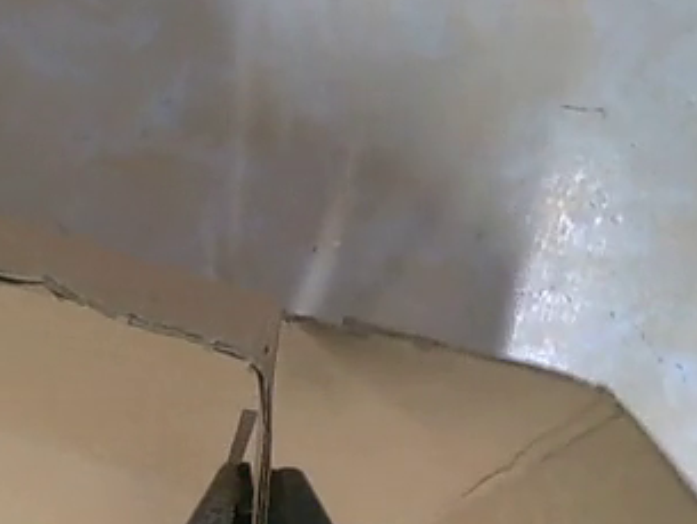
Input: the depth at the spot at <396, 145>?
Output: 29.0 centimeters.
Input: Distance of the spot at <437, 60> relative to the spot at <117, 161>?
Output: 10.6 centimeters.
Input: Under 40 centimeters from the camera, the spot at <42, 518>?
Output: Yes.
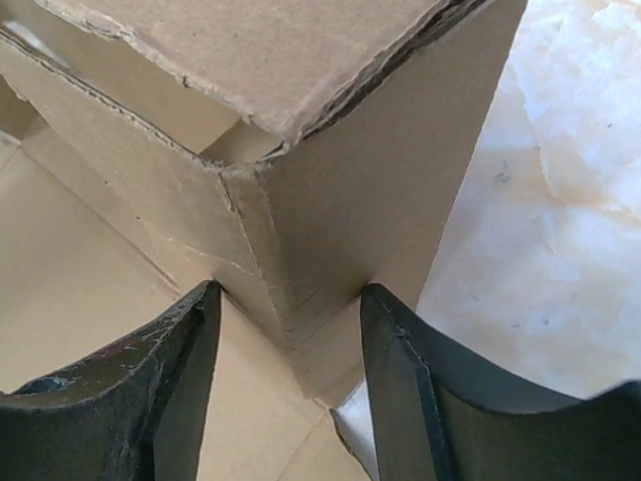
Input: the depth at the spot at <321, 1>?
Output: 7.7 centimeters.
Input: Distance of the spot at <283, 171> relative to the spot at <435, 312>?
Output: 17.4 centimeters.
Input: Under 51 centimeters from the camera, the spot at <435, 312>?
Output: Yes.
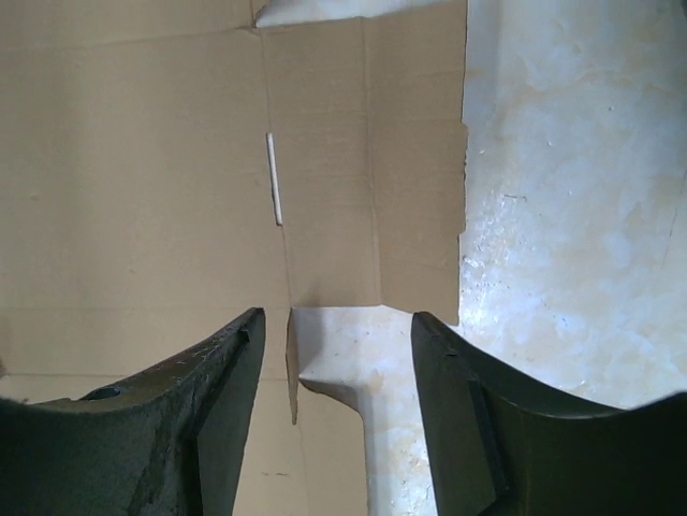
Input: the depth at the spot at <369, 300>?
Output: 29.5 centimeters.
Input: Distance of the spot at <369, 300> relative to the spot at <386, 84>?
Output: 14.0 centimeters.
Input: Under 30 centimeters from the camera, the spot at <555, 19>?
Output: Yes.
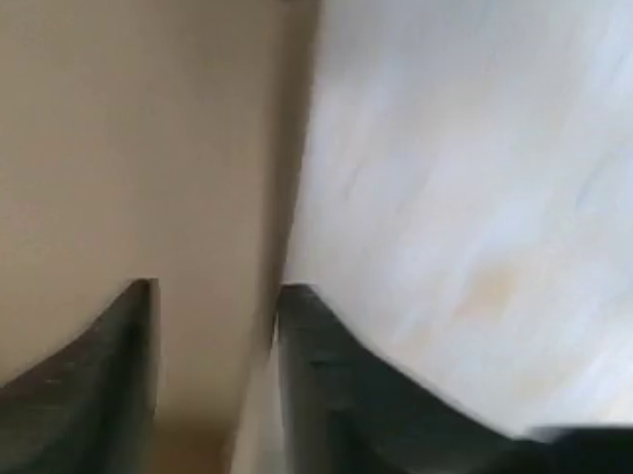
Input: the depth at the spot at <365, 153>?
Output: 19.8 centimeters.
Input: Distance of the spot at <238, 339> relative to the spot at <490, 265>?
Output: 7.7 centimeters.
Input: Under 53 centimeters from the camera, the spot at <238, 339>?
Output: Yes.
